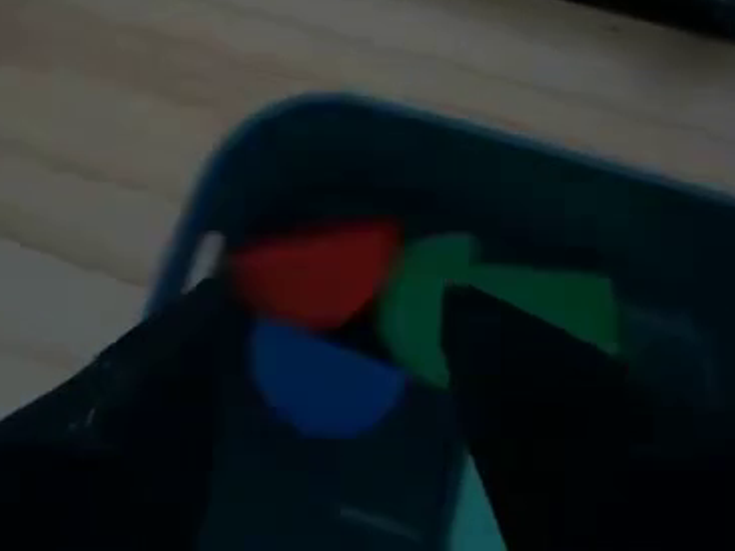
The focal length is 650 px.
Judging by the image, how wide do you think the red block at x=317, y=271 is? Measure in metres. 0.026 metres
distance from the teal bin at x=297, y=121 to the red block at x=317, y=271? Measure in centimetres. 3.9 centimetres
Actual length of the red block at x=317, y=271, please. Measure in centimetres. 3.9 centimetres
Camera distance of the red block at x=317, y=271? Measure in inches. 6.4 inches
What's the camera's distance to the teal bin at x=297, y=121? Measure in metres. 0.146 metres
